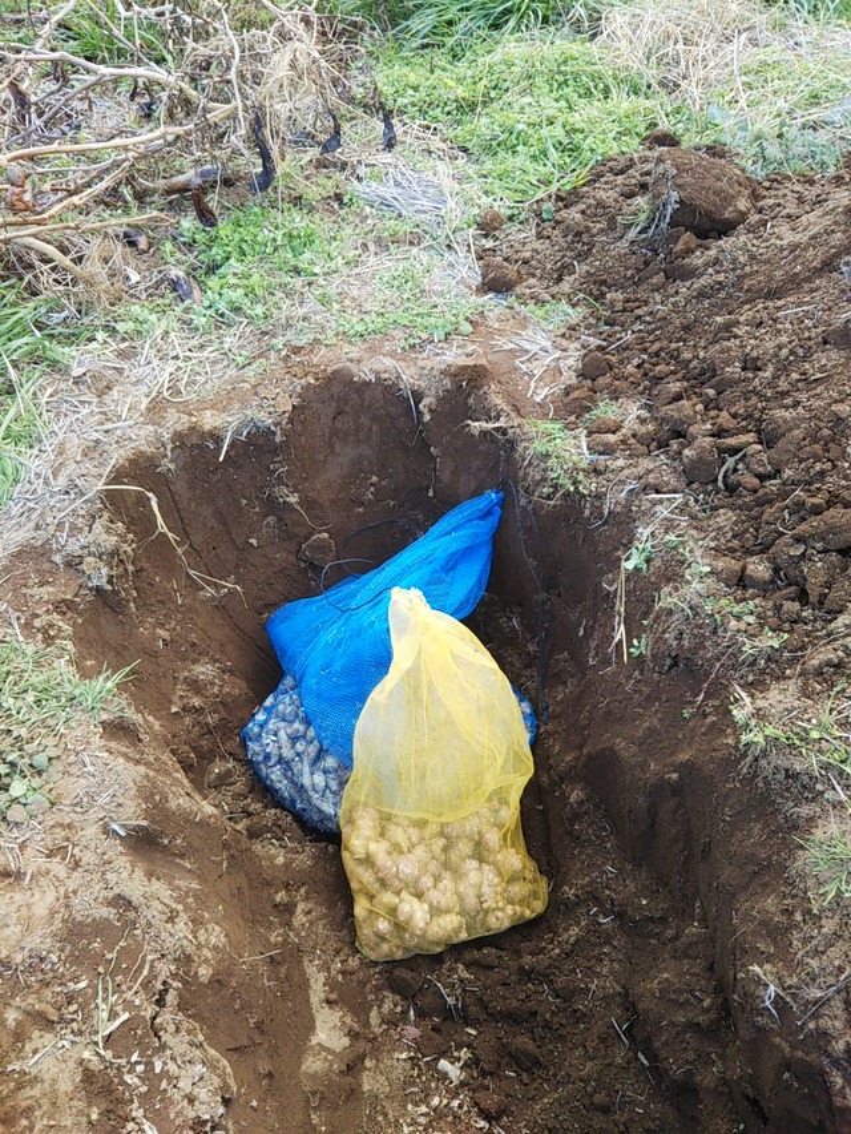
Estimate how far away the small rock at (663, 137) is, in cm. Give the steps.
Endpoints: (642, 140), (679, 139)
Physical size ≈ 15.4 cm
Size in pixels = sqrt((679 - 642)^2 + (140 - 139)^2) = 37 px
Focal length ≈ 880 px
Depth = focal length * physical size / size in pixels = 880 * 15.4 / 37 = 366.3 cm
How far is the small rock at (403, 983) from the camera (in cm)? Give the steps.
Endpoints: (387, 975), (421, 990)
Physical size ≈ 10.3 cm
Size in pixels = sqrt((421 - 387)^2 + (990 - 975)^2) = 37 px
Depth = focal length * physical size / size in pixels = 880 * 10.3 / 37 = 245.0 cm
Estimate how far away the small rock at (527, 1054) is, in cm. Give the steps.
Endpoints: (508, 1054), (541, 1054)
Physical size ≈ 8.6 cm
Size in pixels = 541 - 508 = 33 px
Depth = focal length * physical size / size in pixels = 880 * 8.6 / 33 = 229.3 cm
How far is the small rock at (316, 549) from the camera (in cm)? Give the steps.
Endpoints: (297, 555), (336, 555)
Physical size ≈ 14.3 cm
Size in pixels = 336 - 297 = 39 px
Depth = focal length * physical size / size in pixels = 880 * 14.3 / 39 = 322.7 cm
